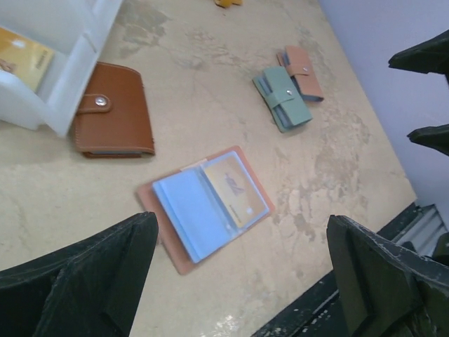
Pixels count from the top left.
How far forward until the jaws are level with the gold credit card @ x=3, y=49?
19.6 centimeters
How far forward until the jaws are level with the card holder @ x=273, y=83?
34.9 centimeters
does the gripper need to shift left to line up with the gold credit card @ x=3, y=49
yes
Would the gripper have to move left or right to meet the card holder @ x=273, y=83?
right
